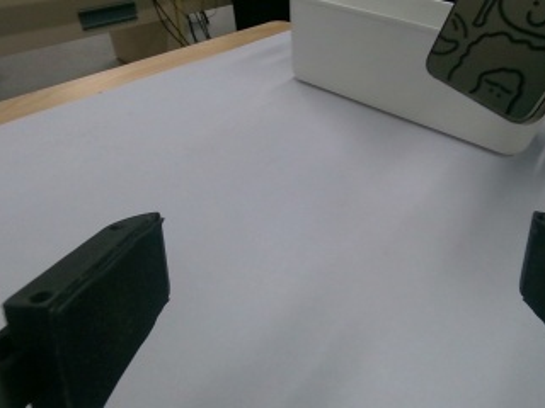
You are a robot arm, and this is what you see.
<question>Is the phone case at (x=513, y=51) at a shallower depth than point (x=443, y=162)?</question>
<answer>yes</answer>
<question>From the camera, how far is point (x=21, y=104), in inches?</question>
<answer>That's 16.9in.</answer>
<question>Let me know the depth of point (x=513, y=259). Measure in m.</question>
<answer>Point (x=513, y=259) sits about 0.233m away.</answer>
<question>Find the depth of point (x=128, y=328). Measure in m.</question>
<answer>Roughly 0.078m.</answer>
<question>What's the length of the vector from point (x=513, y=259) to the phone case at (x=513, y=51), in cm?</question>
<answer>About 13.5cm.</answer>
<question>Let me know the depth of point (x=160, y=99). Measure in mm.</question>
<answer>Depth: 398mm.</answer>
